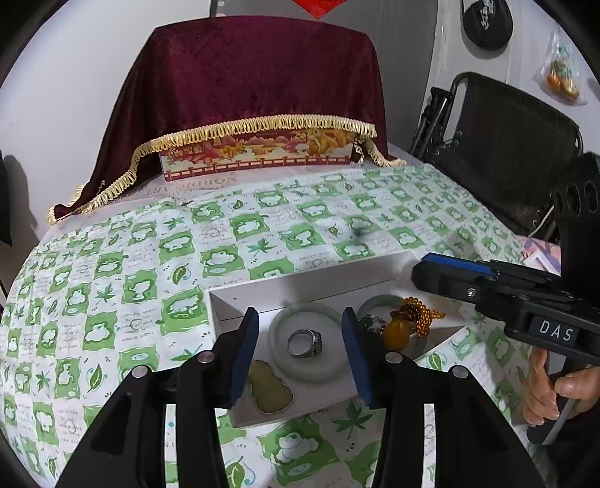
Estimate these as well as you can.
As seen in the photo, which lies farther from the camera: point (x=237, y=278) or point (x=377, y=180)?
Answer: point (x=377, y=180)
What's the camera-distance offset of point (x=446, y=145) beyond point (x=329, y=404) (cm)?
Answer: 45.6 centimeters
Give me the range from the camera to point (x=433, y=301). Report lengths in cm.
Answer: 18.2 centimeters
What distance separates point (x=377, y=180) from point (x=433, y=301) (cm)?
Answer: 29.3 centimeters
